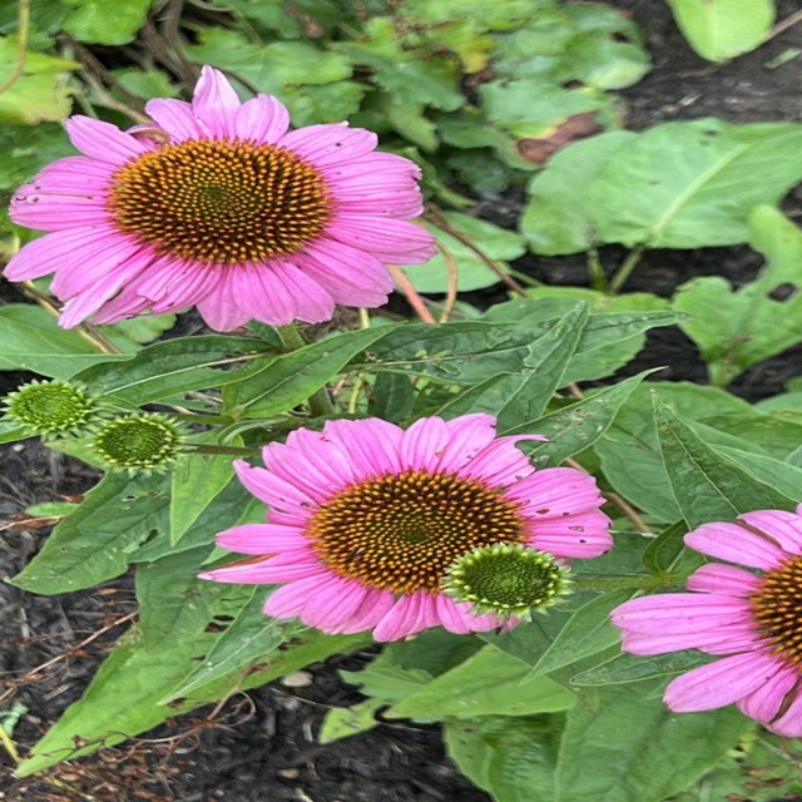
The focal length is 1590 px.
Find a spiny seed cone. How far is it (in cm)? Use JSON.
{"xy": [506, 579], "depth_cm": 31.7}
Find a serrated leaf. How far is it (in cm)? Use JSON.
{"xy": [483, 691], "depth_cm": 43.0}
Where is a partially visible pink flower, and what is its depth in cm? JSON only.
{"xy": [401, 519], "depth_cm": 34.7}
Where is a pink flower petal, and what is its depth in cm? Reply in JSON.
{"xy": [681, 613], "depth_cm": 32.2}
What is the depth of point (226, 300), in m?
0.349
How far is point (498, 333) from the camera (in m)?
0.409
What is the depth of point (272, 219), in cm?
36.0
